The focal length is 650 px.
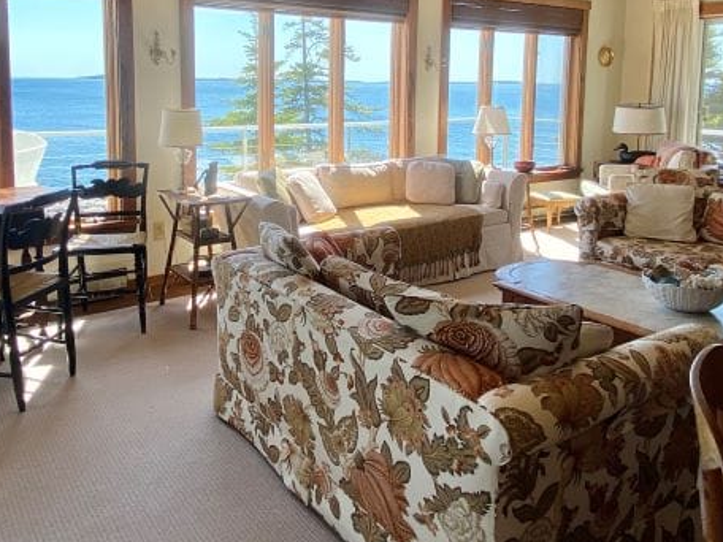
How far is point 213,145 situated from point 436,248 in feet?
5.90

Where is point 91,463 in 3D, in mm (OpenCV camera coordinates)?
(-1011, 685, 2546)

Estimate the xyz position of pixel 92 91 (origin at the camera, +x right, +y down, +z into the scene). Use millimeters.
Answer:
(-1771, -1188, 4039)

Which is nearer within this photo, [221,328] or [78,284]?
[221,328]

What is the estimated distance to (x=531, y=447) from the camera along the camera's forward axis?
1534 mm

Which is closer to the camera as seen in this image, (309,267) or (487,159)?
(309,267)

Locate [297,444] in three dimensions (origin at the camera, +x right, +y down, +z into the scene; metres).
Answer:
(-0.22, 0.55, 2.31)

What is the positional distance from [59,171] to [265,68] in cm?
163

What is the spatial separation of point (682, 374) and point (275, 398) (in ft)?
4.20

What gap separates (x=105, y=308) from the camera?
4077mm

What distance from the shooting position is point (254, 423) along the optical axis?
102 inches

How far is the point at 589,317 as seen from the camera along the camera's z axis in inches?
116

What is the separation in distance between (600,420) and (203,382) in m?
1.97

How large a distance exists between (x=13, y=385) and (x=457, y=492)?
2.27m

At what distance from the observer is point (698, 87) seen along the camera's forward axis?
21.3 feet

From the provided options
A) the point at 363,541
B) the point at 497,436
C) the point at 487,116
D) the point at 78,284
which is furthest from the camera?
the point at 487,116

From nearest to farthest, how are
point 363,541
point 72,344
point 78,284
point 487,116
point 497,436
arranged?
1. point 497,436
2. point 363,541
3. point 72,344
4. point 78,284
5. point 487,116

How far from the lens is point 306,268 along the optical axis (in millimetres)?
2373

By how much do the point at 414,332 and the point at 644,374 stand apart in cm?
60

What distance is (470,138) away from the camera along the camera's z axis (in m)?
6.46

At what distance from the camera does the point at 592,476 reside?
1791 mm

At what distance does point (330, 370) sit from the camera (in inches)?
79.8

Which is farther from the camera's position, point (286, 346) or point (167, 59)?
point (167, 59)
